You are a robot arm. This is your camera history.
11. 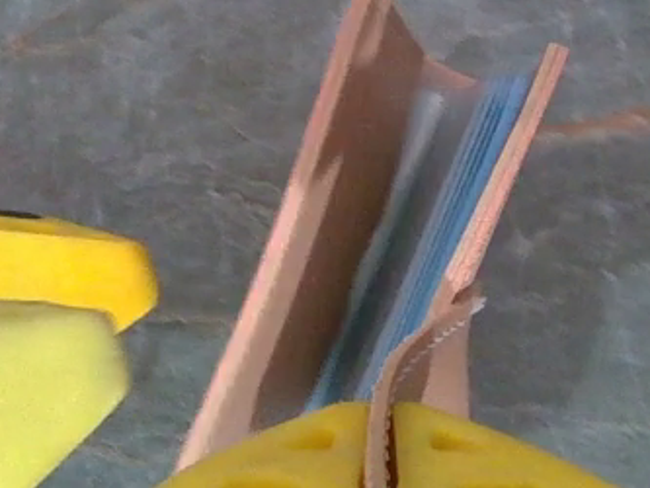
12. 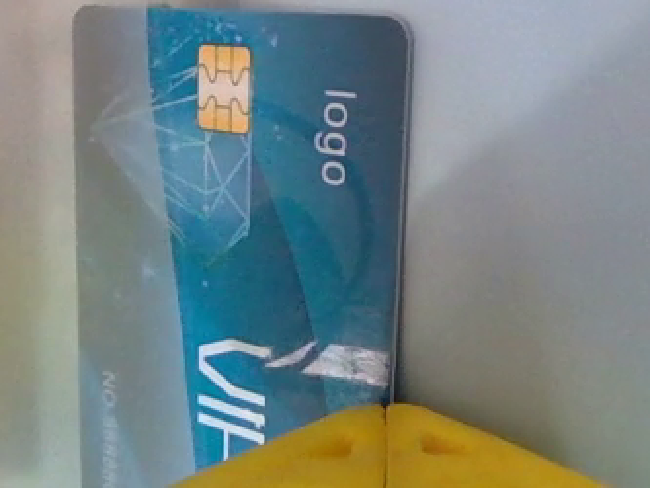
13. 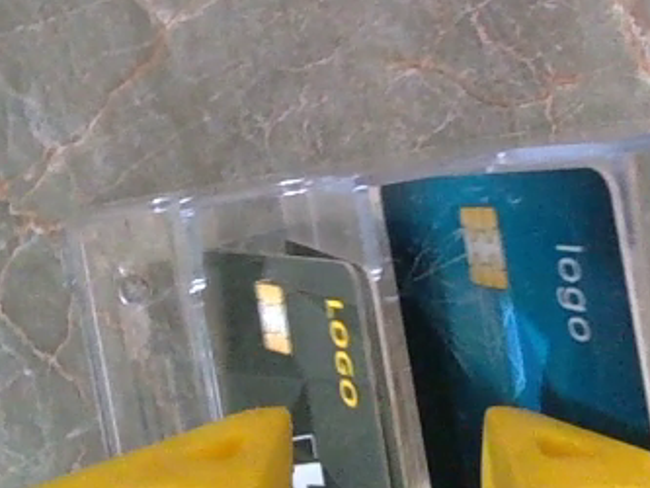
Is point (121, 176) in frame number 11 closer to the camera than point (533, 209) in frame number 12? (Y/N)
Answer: N
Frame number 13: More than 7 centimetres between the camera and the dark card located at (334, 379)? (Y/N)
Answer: Y
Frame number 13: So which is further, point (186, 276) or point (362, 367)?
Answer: point (186, 276)
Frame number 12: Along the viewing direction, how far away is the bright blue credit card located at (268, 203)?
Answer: roughly 9 centimetres
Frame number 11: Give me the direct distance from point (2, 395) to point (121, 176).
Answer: roughly 15 centimetres
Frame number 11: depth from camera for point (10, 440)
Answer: roughly 11 centimetres
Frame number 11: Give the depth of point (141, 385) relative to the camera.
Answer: roughly 24 centimetres
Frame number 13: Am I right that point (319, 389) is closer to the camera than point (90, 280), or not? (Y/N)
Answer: Y
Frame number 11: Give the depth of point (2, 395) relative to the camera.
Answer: roughly 11 centimetres
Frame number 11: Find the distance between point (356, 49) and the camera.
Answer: roughly 12 centimetres
